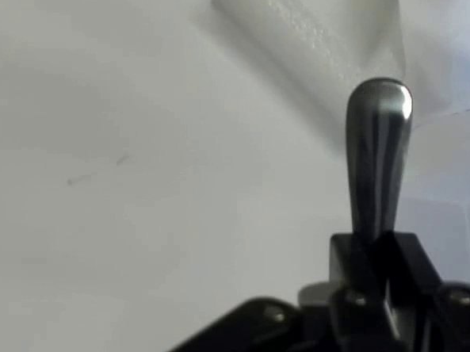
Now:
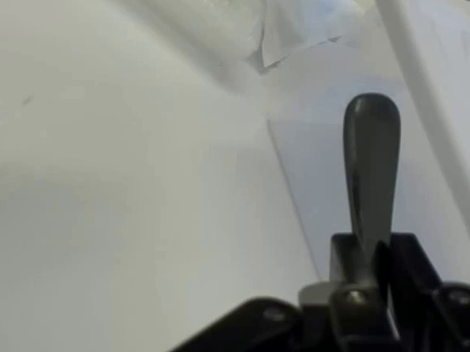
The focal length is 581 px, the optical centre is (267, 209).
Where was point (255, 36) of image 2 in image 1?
hidden
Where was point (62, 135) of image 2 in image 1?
[147, 198]
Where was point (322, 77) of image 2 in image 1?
[461, 149]
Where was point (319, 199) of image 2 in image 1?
hidden
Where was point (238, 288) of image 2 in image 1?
out of view
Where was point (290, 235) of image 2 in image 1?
hidden
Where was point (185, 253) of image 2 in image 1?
hidden
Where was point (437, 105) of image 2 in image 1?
out of view
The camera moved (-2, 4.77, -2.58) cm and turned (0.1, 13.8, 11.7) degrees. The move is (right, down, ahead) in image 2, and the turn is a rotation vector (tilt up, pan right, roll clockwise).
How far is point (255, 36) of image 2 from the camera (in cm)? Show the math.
Same point in image 1: hidden, so can't triangulate
Depth ≈ 38.2 cm
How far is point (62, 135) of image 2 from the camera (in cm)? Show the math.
Same point in image 1: (147, 198)
Lens distortion: small
With the camera's turn undone = (147, 198) rotated by (-0.1, -13.8, -11.7) degrees = (-8, 240)
Parallax in y = 240 - 135 = 105 px
Pixels from centre = 240 - 209 = 31 px
Depth = (focal length * move down - pixels from centre * move ahead) / parallax = (581 * 4.77 - 31 * (-2.58)) / 105 = (2771.37 - (-79.98)) / 105 = 2851.35 / 105 = 27.2 cm
